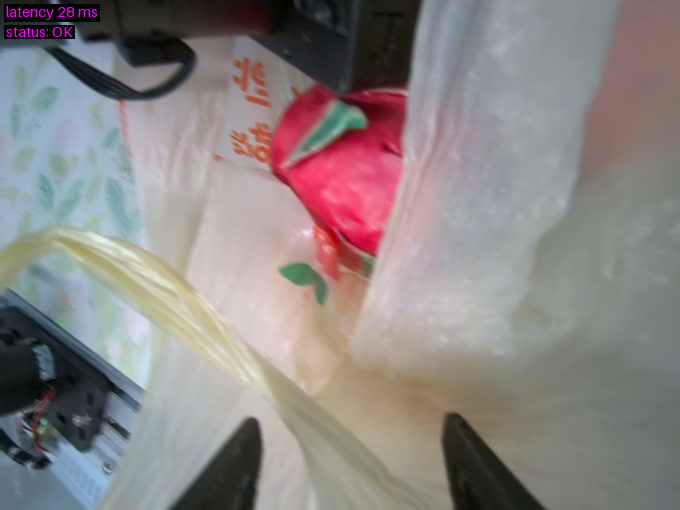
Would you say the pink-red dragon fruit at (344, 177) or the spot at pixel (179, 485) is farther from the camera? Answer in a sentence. Of the two, the pink-red dragon fruit at (344, 177) and the spot at pixel (179, 485), the farther is the spot at pixel (179, 485).
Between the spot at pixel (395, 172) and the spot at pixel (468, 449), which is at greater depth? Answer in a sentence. Measured from the camera, the farther of the spot at pixel (395, 172) and the spot at pixel (468, 449) is the spot at pixel (395, 172).
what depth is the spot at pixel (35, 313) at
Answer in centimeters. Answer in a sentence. Looking through the camera, the spot at pixel (35, 313) is about 33.4 centimetres away.
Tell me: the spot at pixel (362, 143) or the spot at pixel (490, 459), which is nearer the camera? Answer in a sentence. In the comparison between the spot at pixel (362, 143) and the spot at pixel (490, 459), the closer to the camera is the spot at pixel (490, 459).
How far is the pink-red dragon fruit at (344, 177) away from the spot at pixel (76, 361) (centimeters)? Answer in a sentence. The vector from the pink-red dragon fruit at (344, 177) to the spot at pixel (76, 361) has a length of 33.4 centimetres.
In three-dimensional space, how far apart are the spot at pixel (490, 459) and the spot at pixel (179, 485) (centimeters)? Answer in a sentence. The vector from the spot at pixel (490, 459) to the spot at pixel (179, 485) has a length of 24.9 centimetres.
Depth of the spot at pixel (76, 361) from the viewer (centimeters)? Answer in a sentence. Measured from the camera, the spot at pixel (76, 361) is 28.2 centimetres away.
